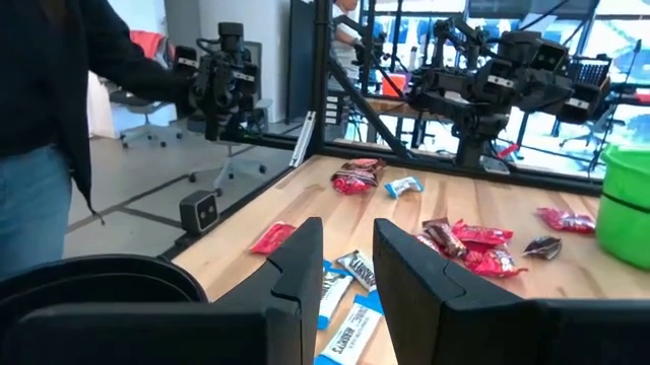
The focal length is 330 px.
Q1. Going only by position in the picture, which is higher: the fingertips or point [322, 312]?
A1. The fingertips.

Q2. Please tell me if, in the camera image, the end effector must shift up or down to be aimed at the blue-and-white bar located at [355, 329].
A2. Down.

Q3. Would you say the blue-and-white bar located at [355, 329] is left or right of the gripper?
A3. Right.

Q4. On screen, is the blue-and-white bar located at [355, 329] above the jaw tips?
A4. No.

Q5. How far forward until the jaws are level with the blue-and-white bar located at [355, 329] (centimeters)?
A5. 14.0 centimetres.

